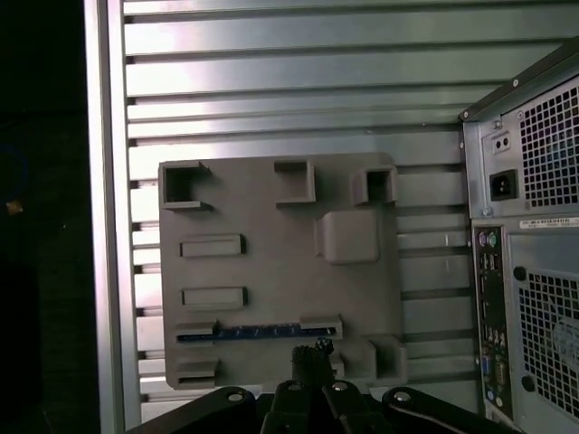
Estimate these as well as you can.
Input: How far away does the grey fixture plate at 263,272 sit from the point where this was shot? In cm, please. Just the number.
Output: 32.7
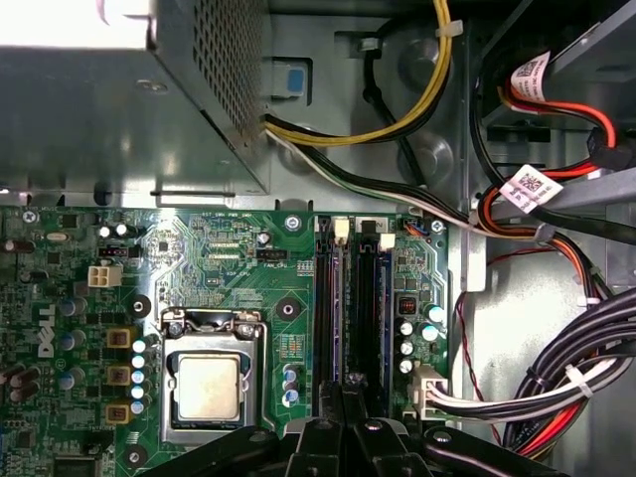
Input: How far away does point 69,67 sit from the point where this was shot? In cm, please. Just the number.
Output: 6.3
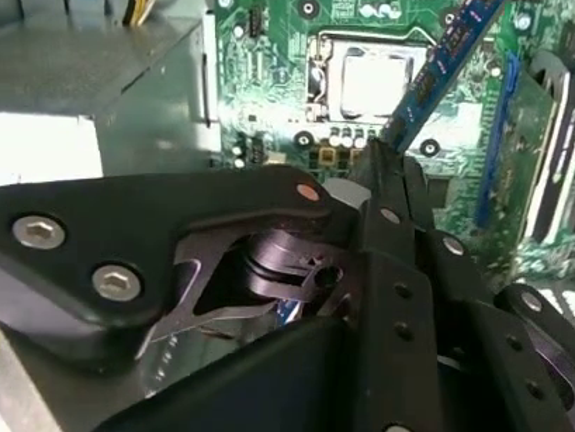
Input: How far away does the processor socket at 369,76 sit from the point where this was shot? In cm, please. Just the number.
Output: 30.2
